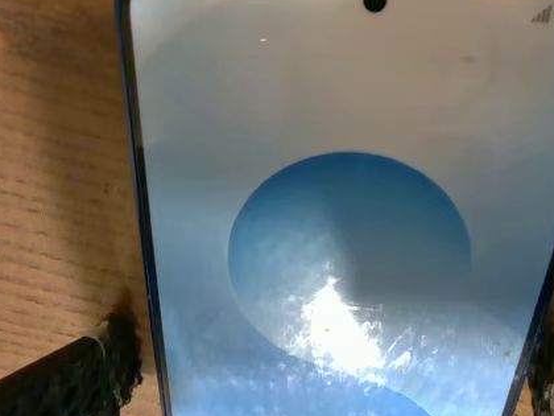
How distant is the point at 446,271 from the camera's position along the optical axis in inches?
2.84

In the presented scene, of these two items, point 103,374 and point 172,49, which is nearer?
point 172,49

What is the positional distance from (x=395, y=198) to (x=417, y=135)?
1.1 cm

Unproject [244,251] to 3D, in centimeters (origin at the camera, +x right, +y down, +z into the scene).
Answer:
(-0.5, 0.8, 7.6)

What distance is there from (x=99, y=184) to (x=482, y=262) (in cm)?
7.3

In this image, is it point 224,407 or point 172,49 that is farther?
point 224,407

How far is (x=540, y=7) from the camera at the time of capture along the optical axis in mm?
56

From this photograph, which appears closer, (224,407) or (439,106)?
(439,106)

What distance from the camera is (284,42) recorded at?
6.2cm

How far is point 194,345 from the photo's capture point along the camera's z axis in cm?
8.7

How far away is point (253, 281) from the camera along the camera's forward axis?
78 mm

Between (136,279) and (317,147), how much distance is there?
51 millimetres

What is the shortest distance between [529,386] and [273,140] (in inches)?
3.25

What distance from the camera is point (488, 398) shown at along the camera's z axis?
0.08 m

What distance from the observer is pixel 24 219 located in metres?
0.09

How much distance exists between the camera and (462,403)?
0.08 m

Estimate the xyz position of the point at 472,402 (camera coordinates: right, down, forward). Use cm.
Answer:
(3.9, 3.9, 8.2)

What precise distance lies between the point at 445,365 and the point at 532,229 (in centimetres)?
3.1

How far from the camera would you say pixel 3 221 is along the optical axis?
0.308 feet

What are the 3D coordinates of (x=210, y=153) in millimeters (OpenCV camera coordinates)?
(-10, -9, 71)
